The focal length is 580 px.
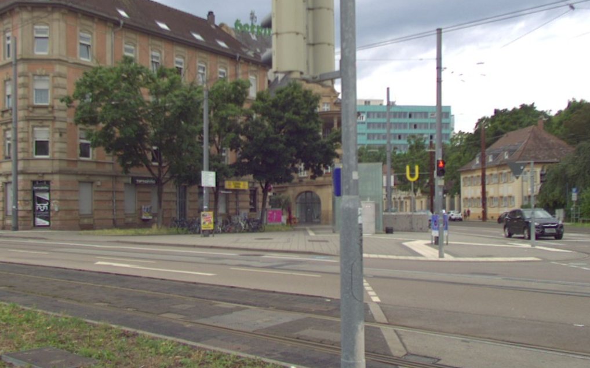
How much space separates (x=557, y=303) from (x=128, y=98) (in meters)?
27.5

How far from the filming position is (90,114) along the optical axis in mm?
36360

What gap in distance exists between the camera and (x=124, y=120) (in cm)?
3775

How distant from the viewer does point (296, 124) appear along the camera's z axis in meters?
43.4

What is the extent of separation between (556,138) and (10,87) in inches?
2703

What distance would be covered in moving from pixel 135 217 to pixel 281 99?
47.5 feet

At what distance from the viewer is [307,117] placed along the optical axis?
45.0 metres

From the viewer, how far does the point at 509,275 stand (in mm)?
12809

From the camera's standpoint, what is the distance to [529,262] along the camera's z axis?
16.9 metres

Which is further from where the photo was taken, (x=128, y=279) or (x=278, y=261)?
(x=278, y=261)

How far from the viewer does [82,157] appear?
4422 cm

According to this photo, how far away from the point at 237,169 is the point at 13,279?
110 ft

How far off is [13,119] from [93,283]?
3130 centimetres

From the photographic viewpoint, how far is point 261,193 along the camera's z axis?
56.4 m

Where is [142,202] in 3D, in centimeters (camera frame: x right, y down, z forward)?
(-1207, 145, 4495)

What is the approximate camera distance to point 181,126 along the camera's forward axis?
36453 mm

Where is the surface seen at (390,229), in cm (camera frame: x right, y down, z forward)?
(560, 263, 3460)

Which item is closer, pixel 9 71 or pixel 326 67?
pixel 326 67

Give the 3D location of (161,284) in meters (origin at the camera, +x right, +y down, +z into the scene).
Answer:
(-2.61, 1.90, 11.09)

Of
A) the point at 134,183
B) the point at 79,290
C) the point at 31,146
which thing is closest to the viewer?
the point at 79,290

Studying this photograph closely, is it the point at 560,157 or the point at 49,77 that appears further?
the point at 560,157

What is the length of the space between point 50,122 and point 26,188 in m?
4.69

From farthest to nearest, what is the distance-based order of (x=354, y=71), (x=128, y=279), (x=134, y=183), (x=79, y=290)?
1. (x=134, y=183)
2. (x=128, y=279)
3. (x=79, y=290)
4. (x=354, y=71)
